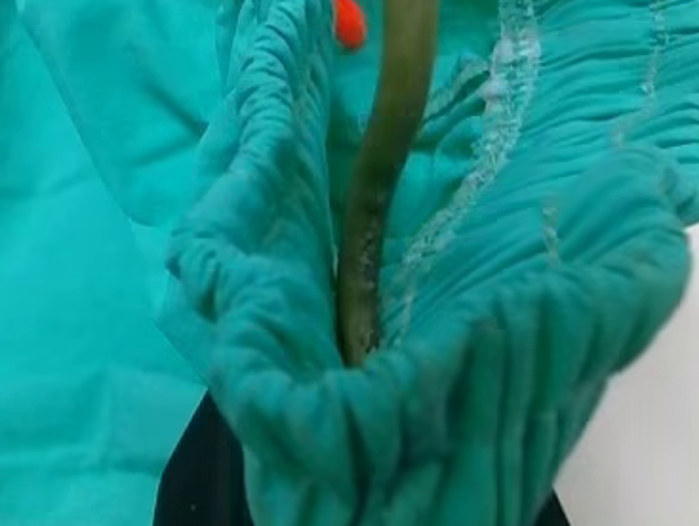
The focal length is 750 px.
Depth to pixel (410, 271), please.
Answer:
84 millimetres or so.
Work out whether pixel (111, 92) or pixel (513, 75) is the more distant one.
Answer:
Pixel (111, 92) is more distant.
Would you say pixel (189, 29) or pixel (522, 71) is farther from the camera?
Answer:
Pixel (189, 29) is farther.
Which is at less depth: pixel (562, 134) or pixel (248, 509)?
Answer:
Pixel (248, 509) is closer.
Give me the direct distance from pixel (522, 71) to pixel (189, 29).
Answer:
About 56 millimetres, straight-line.
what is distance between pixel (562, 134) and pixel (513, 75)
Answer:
It's about 16 millimetres.
